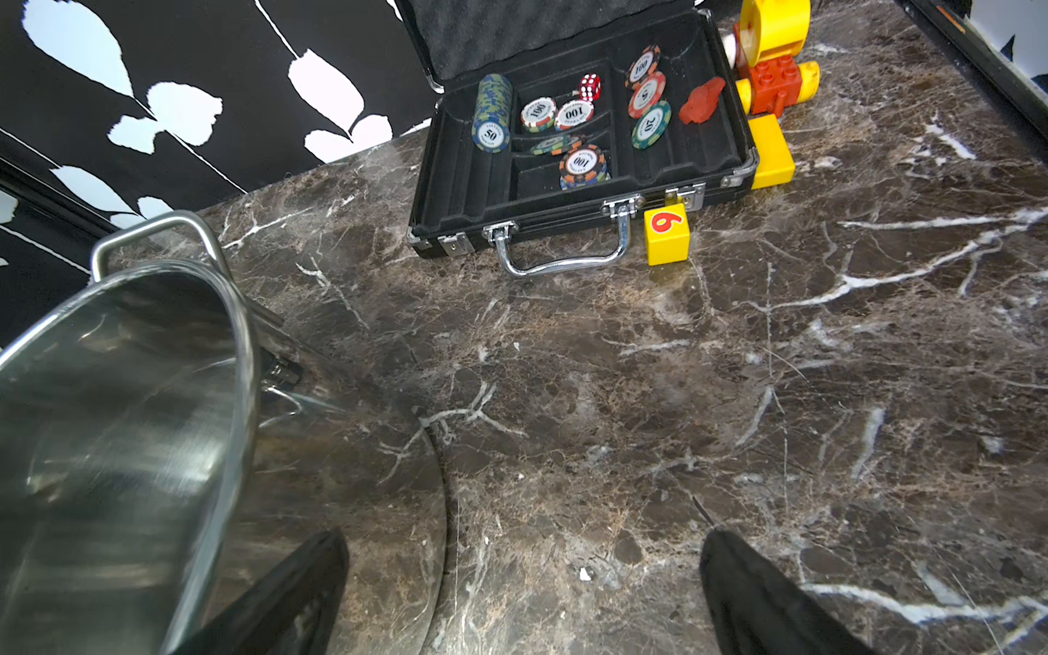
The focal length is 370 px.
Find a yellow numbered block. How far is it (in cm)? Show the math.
Location: (667, 235)
Endpoints: (645, 235), (688, 228)
Apparent span = sqrt((688 - 645)^2 + (235 - 228)^2) = 44 px
Physical span: about 2.9 cm
Depth = focal length * physical span / apparent span = 370 * 2.9 / 44 = 24.4 cm
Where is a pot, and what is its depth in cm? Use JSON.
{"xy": [113, 424], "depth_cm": 24.1}
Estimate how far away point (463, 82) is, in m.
0.403
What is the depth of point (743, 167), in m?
0.251
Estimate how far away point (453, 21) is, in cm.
37.0
